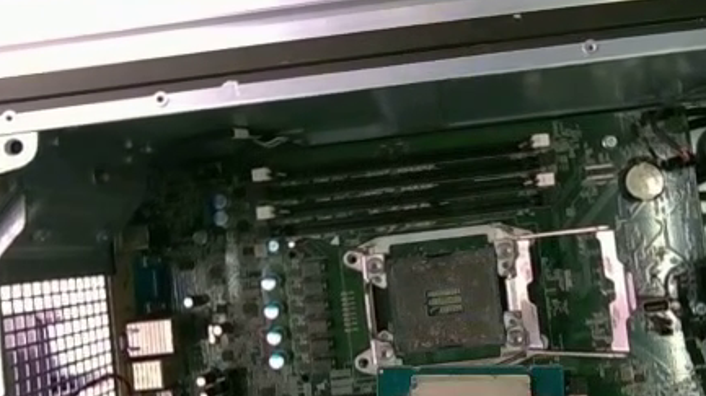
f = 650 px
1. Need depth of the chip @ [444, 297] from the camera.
34.4 cm
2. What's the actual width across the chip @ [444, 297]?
5.9 cm
